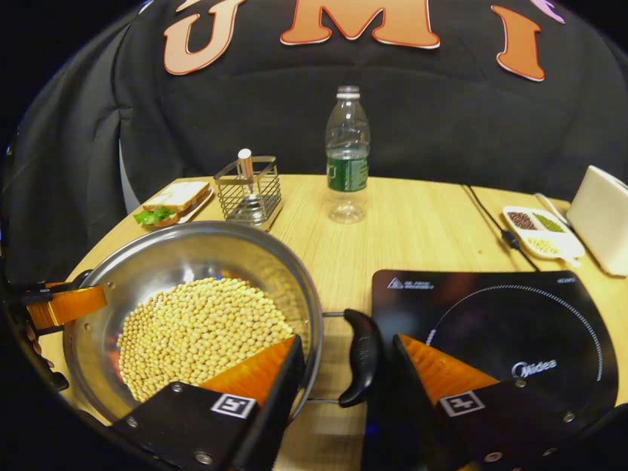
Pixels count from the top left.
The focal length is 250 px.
Question: what is distance of the induction cooktop at 502,336 to the camera
Use cm.
Answer: 13.9 centimeters

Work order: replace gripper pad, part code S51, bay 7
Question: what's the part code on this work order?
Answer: S51

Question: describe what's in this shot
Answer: A gripper's view of a wooden table with a metal pot of round tan beans, a black Midea cooktop, a clear bottle, a sandwich, a wire basket and a divided white dish, in front of a black cloth with big orange letters.

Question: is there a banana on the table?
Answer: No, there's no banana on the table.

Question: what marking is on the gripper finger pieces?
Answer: Each has a small black and white square tag on it.

